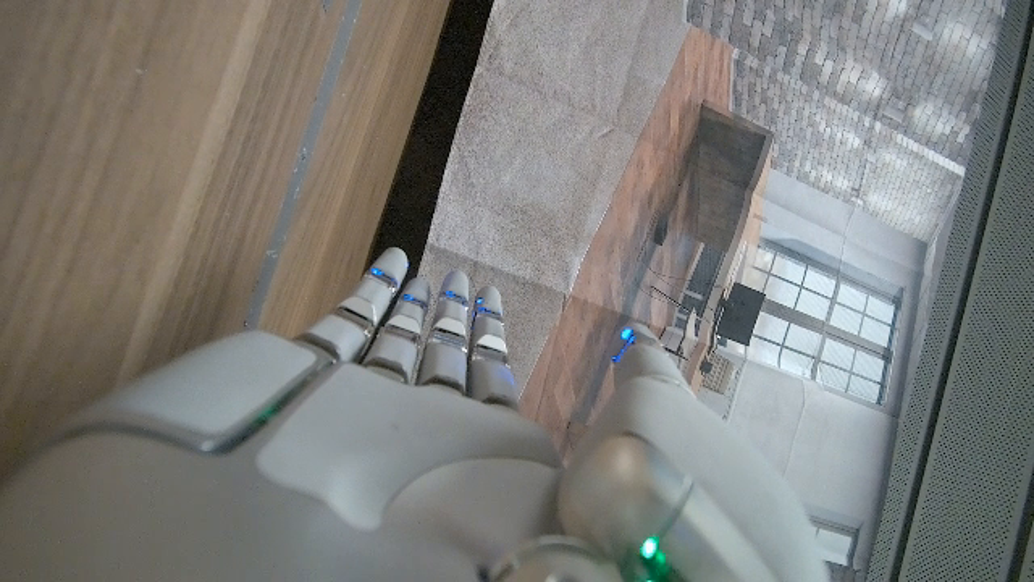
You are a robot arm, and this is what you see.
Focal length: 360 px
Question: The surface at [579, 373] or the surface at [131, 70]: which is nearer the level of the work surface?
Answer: The surface at [131, 70].

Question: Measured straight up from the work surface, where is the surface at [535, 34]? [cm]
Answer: 11.8 centimeters.

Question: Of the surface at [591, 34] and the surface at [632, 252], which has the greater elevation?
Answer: The surface at [632, 252].

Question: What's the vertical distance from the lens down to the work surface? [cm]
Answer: 11.5 centimeters.

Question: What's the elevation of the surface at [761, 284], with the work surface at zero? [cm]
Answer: 53.6 centimeters.

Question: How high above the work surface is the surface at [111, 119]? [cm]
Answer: 0.0 centimeters.

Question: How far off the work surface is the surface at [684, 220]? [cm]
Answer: 39.1 centimeters.

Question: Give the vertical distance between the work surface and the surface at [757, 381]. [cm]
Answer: 57.6 centimeters.

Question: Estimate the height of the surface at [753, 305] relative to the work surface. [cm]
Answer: 53.3 centimeters.

